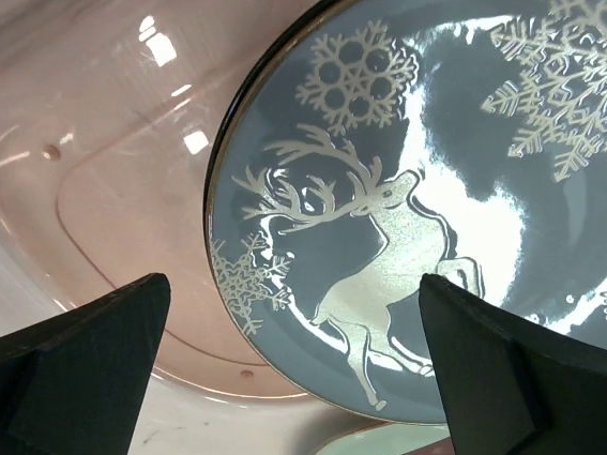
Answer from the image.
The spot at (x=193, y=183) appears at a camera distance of 0.228 metres.
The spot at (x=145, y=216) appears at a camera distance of 0.239 metres.
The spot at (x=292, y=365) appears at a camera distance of 0.213 metres.
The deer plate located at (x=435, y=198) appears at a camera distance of 0.185 metres.
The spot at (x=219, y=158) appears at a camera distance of 0.170 metres.
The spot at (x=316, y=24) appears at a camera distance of 0.147 metres.
